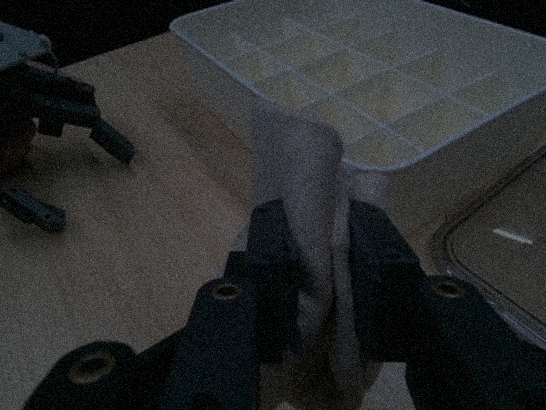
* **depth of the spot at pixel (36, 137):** 382 mm
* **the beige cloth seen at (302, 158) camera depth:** 93 mm
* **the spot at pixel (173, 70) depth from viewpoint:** 459 mm
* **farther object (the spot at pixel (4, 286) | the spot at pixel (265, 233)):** the spot at pixel (4, 286)
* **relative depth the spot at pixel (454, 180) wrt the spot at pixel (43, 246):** -48 mm
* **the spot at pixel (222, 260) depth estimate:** 247 mm
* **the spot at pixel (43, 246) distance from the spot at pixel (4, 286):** 35 mm
